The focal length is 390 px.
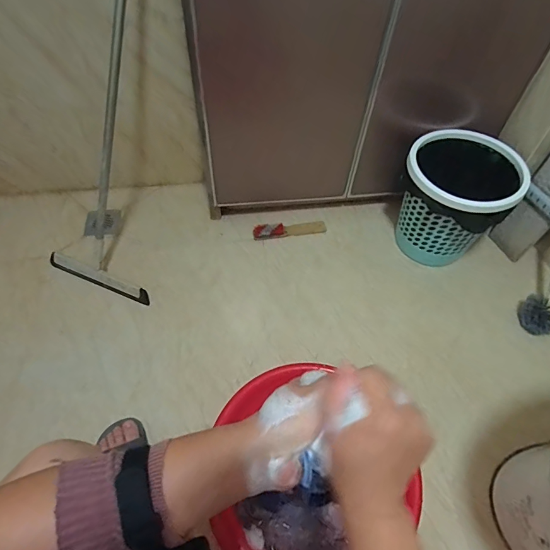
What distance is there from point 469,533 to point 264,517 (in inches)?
14.92

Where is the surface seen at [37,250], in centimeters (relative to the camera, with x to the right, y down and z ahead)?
(-65.8, -6.7, 107.3)

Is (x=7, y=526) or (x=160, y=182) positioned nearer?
(x=7, y=526)

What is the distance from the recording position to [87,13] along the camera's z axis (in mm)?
836

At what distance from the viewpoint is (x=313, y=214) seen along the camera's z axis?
3.775ft

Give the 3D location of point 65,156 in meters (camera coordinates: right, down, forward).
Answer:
(-0.594, -0.335, 1.097)

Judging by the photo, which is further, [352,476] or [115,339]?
[115,339]

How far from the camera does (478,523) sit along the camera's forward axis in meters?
0.72

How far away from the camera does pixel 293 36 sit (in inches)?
34.25

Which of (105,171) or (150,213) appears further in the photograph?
(150,213)

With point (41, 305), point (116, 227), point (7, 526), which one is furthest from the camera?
point (116, 227)

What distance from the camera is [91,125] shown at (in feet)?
3.48

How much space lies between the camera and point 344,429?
302 millimetres

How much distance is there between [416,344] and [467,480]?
297mm

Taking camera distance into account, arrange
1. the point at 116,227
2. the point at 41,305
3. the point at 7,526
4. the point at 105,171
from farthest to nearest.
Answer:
the point at 116,227
the point at 41,305
the point at 105,171
the point at 7,526

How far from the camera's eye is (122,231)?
1104 mm

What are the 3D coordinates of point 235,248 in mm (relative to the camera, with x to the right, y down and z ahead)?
(-110, -73, 1079)

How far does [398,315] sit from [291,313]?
27.1 centimetres

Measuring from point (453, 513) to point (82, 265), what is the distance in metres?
1.01

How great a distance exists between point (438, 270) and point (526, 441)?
1.426 feet

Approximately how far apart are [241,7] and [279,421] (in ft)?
2.61

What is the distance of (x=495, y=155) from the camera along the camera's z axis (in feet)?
3.13

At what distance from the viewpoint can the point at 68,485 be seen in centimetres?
28.2
